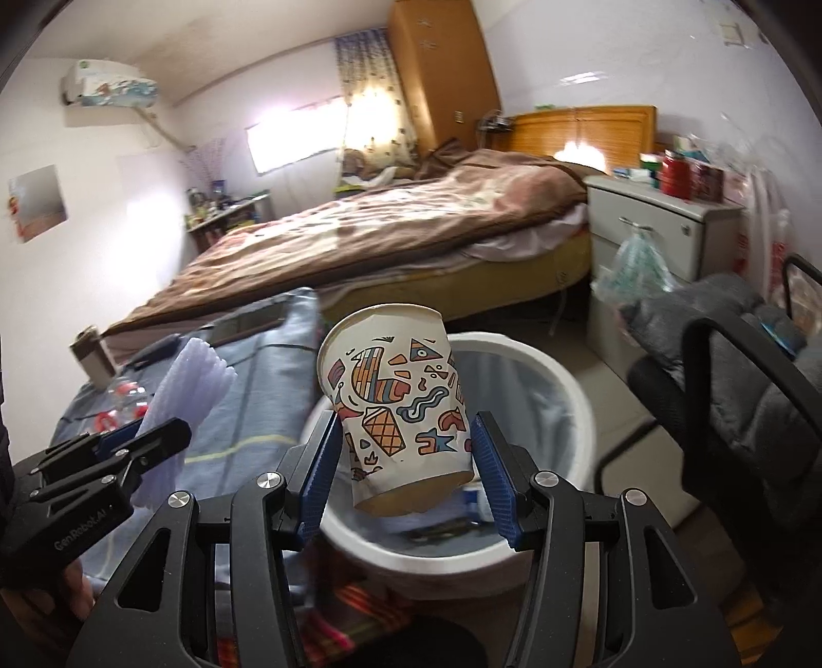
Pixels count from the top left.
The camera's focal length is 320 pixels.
Planning a pinch grasp on the cup: how wide is it? 48 mm wide.
Checking: how far is the cup from my camera right now? Approximately 121 mm.
